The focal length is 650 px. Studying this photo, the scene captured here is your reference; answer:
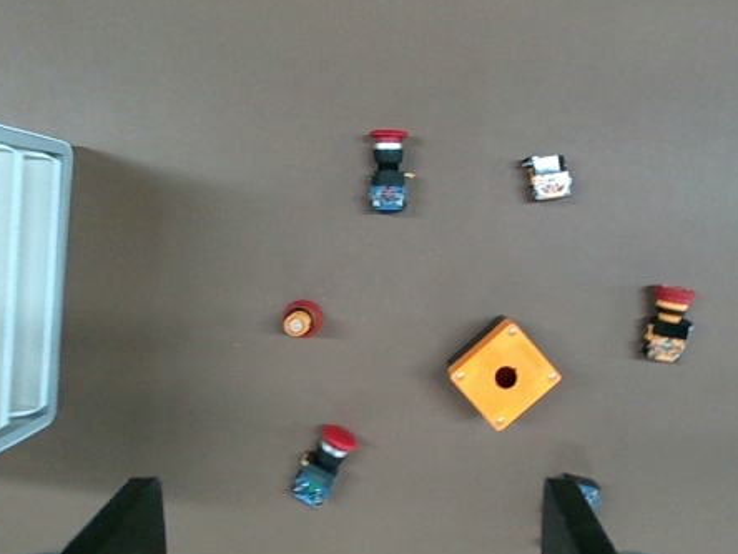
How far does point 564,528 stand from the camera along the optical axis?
0.127 m

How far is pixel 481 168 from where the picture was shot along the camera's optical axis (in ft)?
2.107

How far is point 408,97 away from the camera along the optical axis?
64.0cm

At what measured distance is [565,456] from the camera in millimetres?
661

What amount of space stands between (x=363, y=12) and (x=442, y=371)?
0.368m

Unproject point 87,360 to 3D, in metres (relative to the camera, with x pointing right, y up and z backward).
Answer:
(-0.288, -0.085, -0.675)

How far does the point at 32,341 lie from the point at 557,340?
1.699 ft

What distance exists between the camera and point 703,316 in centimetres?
64.3

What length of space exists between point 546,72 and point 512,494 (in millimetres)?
435

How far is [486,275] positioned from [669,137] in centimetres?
23.1

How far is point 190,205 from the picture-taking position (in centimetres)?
65.8

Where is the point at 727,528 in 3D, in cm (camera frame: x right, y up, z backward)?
(38.2, -26.8, -65.9)

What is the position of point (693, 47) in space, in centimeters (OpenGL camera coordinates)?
(32.5, 22.9, -62.3)

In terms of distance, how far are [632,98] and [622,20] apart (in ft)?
0.254

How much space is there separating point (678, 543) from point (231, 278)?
54.7cm

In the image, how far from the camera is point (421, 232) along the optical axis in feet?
2.131

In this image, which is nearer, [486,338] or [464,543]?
[486,338]

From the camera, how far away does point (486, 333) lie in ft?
2.148

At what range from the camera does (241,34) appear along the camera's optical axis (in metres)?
0.643

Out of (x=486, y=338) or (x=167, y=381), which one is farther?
(x=167, y=381)
